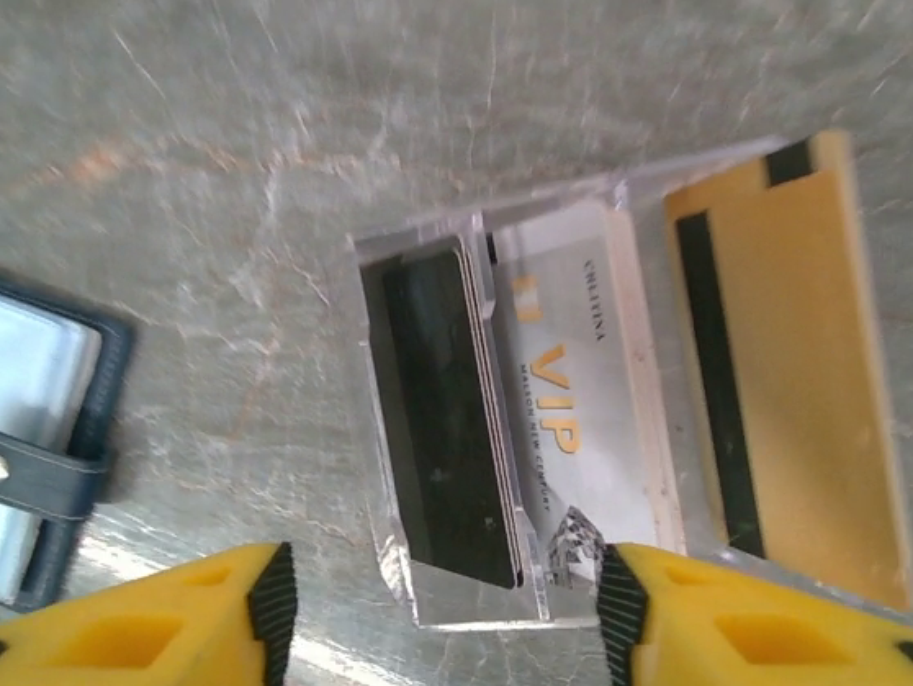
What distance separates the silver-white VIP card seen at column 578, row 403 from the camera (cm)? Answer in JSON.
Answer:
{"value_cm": 15}
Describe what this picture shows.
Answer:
A clear divided plastic tray holds black, silver-white and gold cards on a grey marbled surface, with a dark blue sleeved holder at the left and two yellow gripper fingers at the bottom.
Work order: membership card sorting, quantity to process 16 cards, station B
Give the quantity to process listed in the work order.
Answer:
16 cards
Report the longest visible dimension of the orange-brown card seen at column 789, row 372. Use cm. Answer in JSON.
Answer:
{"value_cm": 9}
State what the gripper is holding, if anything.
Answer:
The gripper is open and isn't holding anything.
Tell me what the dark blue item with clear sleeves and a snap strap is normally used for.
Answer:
Storing and carrying cards
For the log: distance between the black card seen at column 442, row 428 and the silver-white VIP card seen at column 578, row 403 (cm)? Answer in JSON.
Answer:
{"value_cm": 4}
